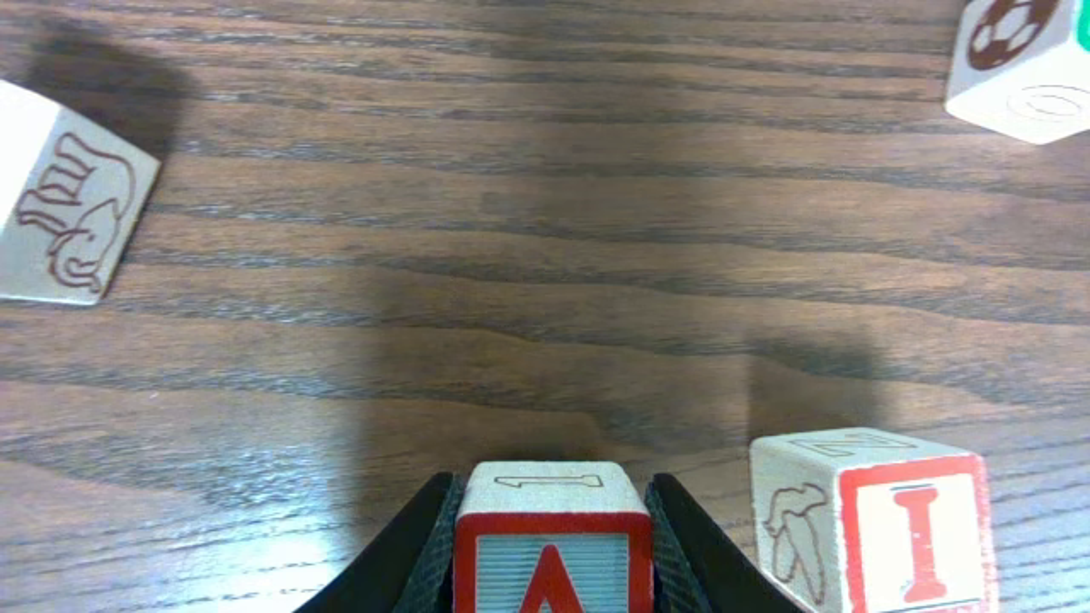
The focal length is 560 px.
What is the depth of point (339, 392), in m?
0.11
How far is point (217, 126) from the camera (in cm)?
11.1
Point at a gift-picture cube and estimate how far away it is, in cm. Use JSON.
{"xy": [554, 520], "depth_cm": 7.6}
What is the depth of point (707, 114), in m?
0.13
